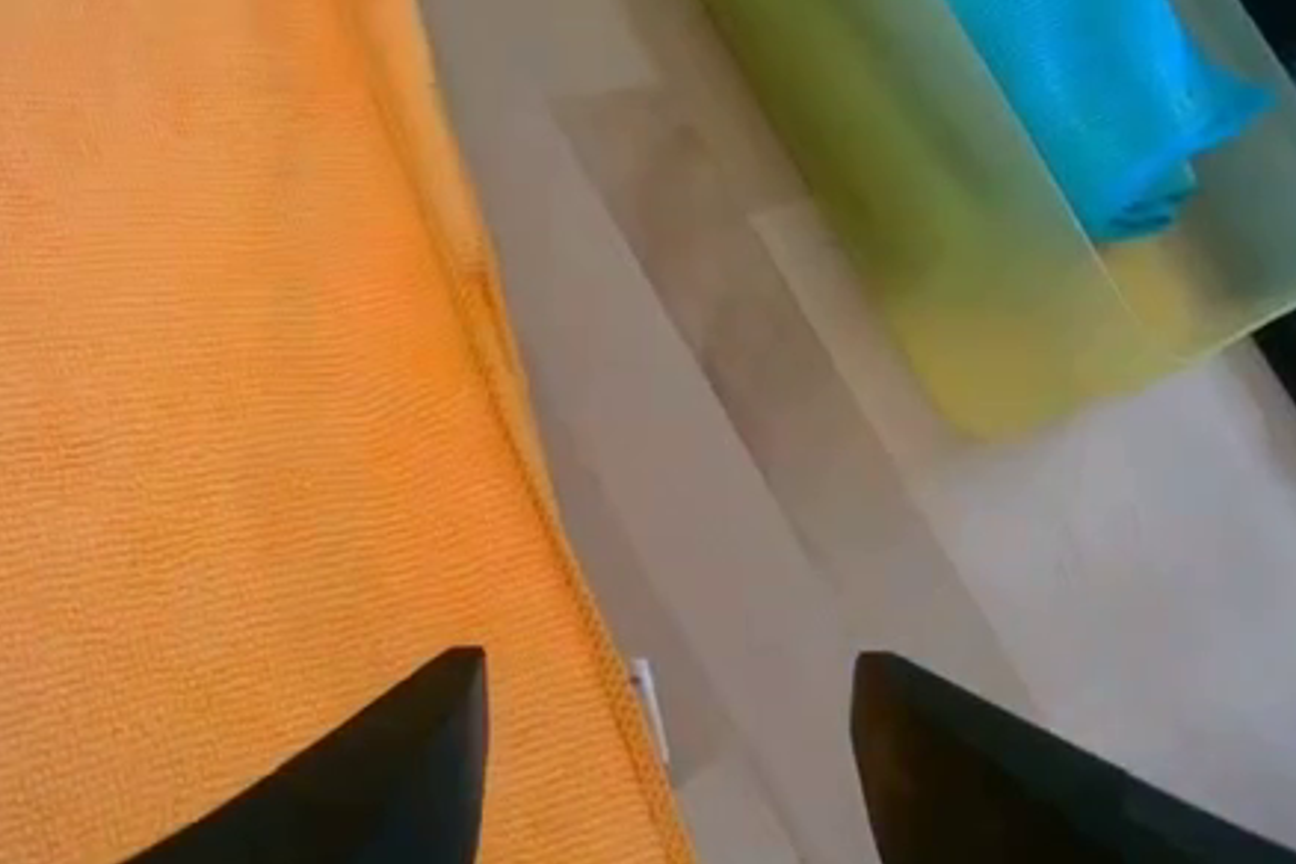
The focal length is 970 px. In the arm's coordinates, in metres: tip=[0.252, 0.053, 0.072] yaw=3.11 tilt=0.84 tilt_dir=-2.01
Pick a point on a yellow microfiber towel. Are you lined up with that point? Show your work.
Yellow microfiber towel: at (105, 483)
Where the gripper would land if it went straight down: (455, 791)
Gap right in the picture ≈ -0.073 m
Gap up in the picture ≈ 0.052 m
Picture right, in the arm's axes = (cos(yaw), sin(yaw)) = (cos(3.11), sin(3.11)) = (-1.000, 0.032)
Picture up, in the arm's axes = (-sin(yaw), cos(yaw)) = (-0.032, -1.000)
Move = gap right × picture right + gap up × picture up = -0.073 × (-1.000, 0.032) + 0.052 × (-0.032, -1.000) = (0.071, -0.054) m
Target = tip + move = (0.252, 0.053) + (0.071, -0.054) = (0.323, -0.001) m
Length of the move = √(0.071² + (-0.054)²) = 0.089 m
Lined up (within 0.02 m)? 0.089 ≥ 0.02, so no
